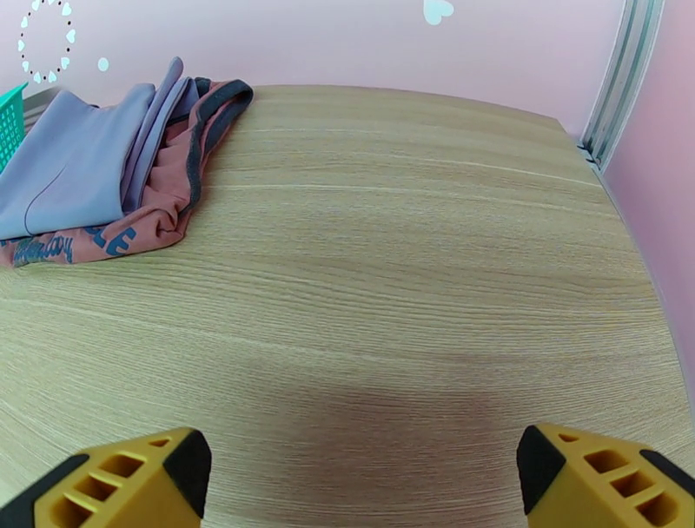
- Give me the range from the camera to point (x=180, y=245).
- 22.5 centimeters
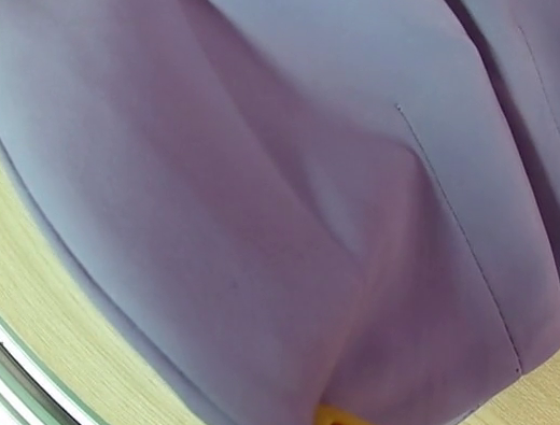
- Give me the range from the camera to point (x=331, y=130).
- 16.0 centimeters
